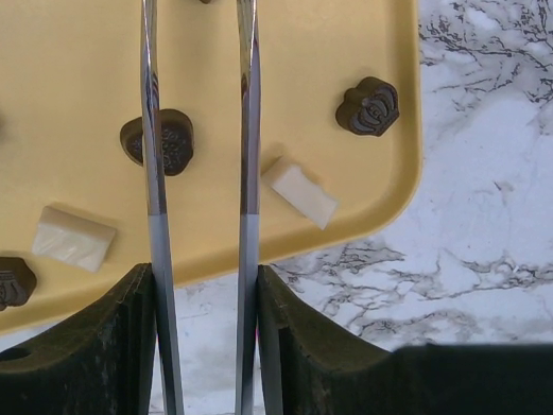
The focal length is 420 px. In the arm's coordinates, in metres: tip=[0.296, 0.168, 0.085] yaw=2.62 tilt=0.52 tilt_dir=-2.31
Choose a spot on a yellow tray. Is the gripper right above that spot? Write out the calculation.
Yellow tray: at (5, 49)
Where the gripper would land: (194, 213)
Gap right in the image ≈ -0.077 m
Gap up in the image ≈ 0.079 m
Image right, in the arm's axes = (cos(yaw), sin(yaw)) = (cos(2.62), sin(2.62)) = (-0.867, 0.498)
Image up, in the arm's axes = (-sin(yaw), cos(yaw)) = (-0.498, -0.867)
Move = gap right · image right + gap up · image up = -0.077 · (-0.867, 0.498) + 0.079 · (-0.498, -0.867) = (0.027, -0.107) m
New position = tip + move = (0.296, 0.168) + (0.027, -0.107) = (0.323, 0.061) m
Length of the move = √(0.027² + (-0.107)²) = 0.110 m
Lined up (within 0.02 m)? 0.110 ≥ 0.02, so no
